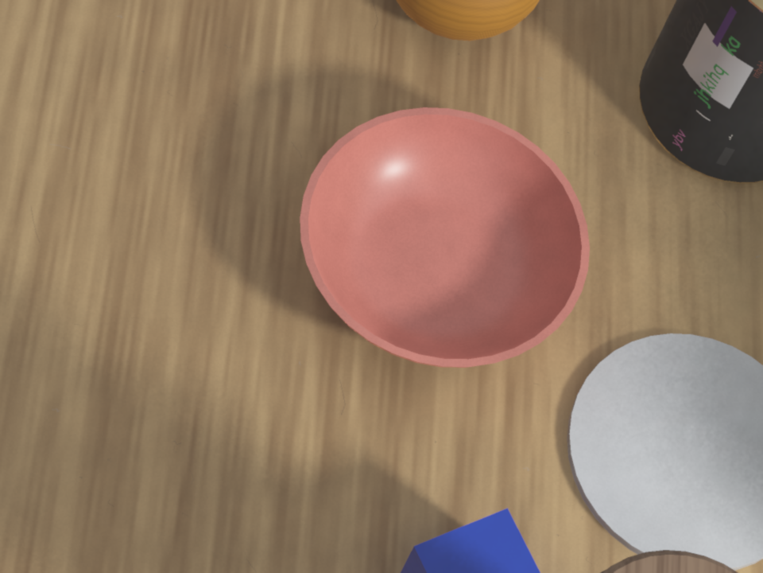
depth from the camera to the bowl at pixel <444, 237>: 71.4 cm
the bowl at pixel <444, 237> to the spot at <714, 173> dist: 11.3 cm
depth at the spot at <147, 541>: 64.7 cm
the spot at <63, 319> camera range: 67.9 cm
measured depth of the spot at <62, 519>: 64.6 cm
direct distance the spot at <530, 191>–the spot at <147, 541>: 19.6 cm
